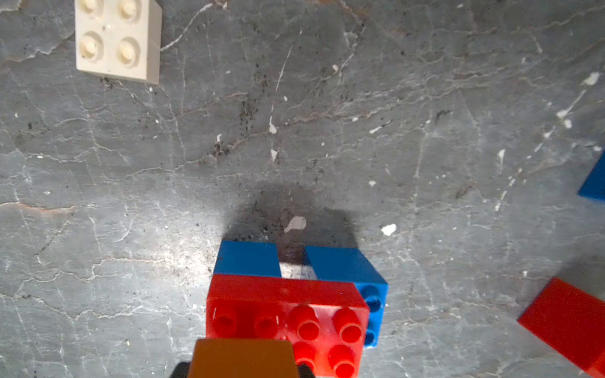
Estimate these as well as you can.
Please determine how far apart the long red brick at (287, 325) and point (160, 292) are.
92 mm
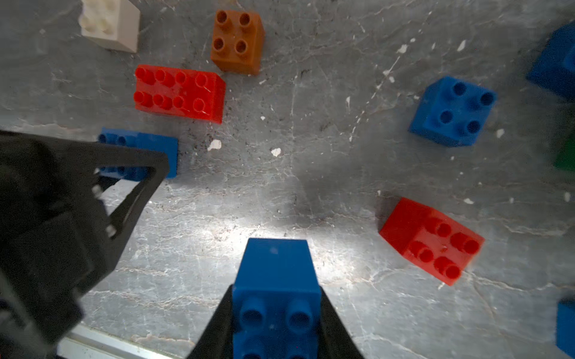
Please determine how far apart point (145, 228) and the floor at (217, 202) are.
75 mm
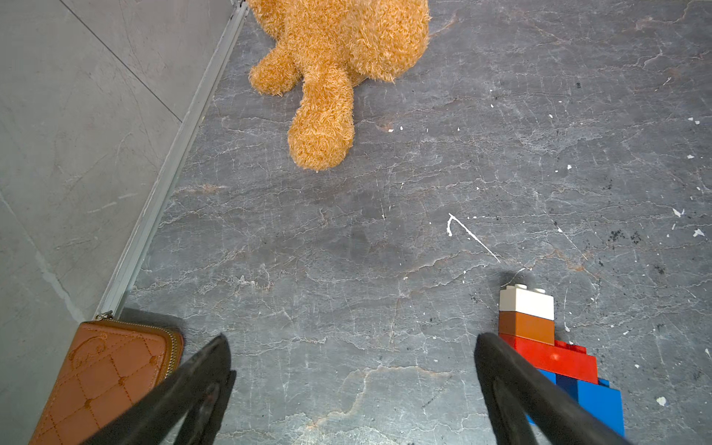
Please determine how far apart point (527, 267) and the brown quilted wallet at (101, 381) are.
420 mm
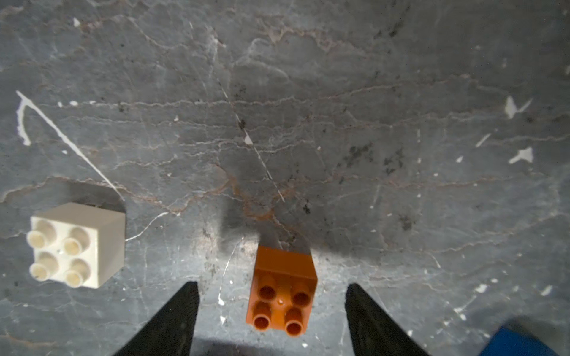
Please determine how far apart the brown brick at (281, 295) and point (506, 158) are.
130 mm
